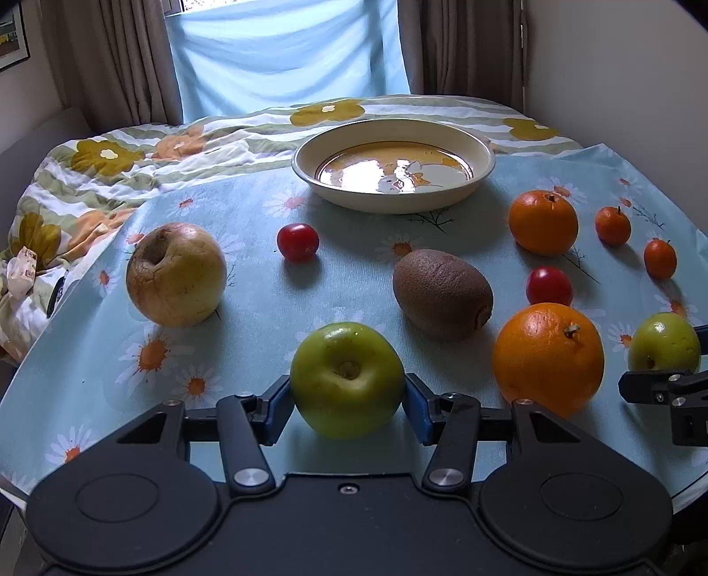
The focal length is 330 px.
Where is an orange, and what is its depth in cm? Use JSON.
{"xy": [549, 356], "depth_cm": 12.2}
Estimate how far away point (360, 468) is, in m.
0.144
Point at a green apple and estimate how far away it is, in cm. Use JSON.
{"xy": [348, 379], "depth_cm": 12.4}
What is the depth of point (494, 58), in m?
1.058
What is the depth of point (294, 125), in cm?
96.9
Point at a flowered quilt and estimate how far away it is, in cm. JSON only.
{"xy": [89, 184], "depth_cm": 80.6}
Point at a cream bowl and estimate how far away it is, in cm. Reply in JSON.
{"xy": [404, 196], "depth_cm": 23.1}
